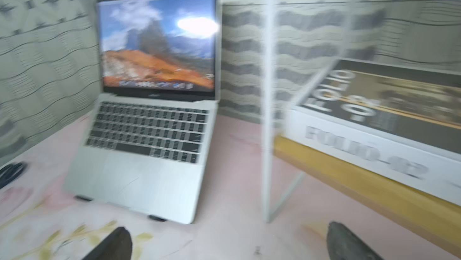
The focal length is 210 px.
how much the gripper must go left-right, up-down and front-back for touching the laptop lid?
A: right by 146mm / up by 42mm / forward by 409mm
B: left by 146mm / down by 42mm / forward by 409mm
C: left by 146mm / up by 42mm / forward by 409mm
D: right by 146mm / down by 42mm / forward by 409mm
C
